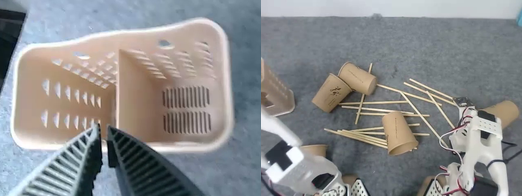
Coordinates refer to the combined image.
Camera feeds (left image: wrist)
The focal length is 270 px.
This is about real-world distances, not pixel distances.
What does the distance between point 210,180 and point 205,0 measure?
203 millimetres

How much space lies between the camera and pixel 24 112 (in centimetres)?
21.0

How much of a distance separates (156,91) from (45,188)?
21.6cm

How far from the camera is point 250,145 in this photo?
283 millimetres

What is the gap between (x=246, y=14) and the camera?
0.988 feet

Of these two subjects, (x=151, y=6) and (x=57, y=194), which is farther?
(x=151, y=6)

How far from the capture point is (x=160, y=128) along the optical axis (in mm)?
295

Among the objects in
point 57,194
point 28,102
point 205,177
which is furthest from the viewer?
point 205,177

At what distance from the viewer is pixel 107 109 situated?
0.310 m

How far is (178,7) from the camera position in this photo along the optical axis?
32.6cm

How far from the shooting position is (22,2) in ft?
3.229

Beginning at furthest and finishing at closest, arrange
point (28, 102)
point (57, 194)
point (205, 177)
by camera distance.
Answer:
point (205, 177) → point (28, 102) → point (57, 194)

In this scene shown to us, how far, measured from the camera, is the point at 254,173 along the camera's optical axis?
277 millimetres

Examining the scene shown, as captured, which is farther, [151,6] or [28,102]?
[151,6]

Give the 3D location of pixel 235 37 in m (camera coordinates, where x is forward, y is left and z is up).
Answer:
(0.301, -0.116, 0.067)

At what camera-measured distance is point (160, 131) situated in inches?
11.56

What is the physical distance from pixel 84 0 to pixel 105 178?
0.774ft

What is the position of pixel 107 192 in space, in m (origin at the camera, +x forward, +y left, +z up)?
(0.321, 0.027, -0.111)

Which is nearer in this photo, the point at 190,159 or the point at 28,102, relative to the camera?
the point at 28,102

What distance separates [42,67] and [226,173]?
212 mm

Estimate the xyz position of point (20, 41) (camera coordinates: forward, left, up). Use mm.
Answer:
(393, 162, 83)

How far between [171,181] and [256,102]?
231 mm

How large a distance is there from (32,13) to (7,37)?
28.98 inches
